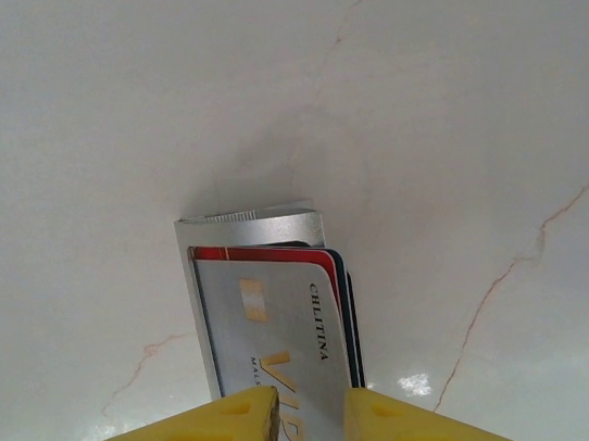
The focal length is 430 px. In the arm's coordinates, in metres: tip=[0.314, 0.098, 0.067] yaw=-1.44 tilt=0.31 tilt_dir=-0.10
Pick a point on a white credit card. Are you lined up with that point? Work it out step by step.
White credit card: pixel (270, 312)
Where the gripper would land: (309, 391)
Gap right in the picture ≈ -0.009 m
Gap up in the picture ≈ 0.016 m
Picture right, in the arm's axes = (cos(yaw), sin(yaw)) = (cos(-1.44), sin(-1.44)) = (0.130, -0.991)
Picture up, in the arm's axes = (-sin(yaw), cos(yaw)) = (0.991, 0.130)
Move = gap right × picture right + gap up × picture up = -0.009 × (0.130, -0.991) + 0.016 × (0.991, 0.130) = (0.015, 0.011) m
New position = tip + move = (0.314, 0.098) + (0.015, 0.011) = (0.329, 0.109) m
Length of the move = √(0.015² + 0.011²) = 0.019 m
Lined up (within 0.02 m)? 0.019 < 0.02, so yes
